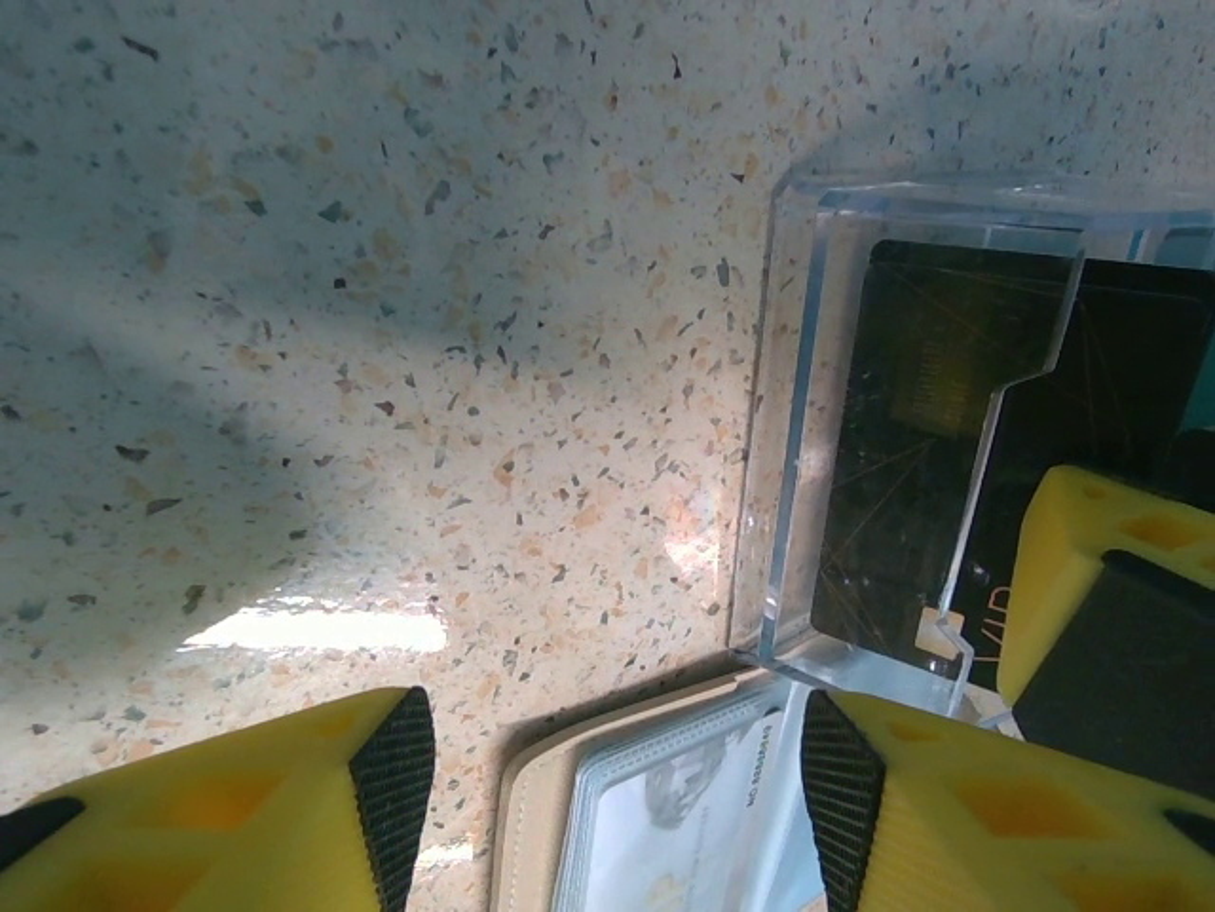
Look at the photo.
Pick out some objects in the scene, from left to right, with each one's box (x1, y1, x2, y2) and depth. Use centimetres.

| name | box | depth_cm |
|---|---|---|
| beige card holder | [490, 669, 769, 912] | 14.7 |
| clear plastic box | [731, 171, 1215, 714] | 14.1 |
| black card | [811, 241, 1073, 667] | 13.6 |

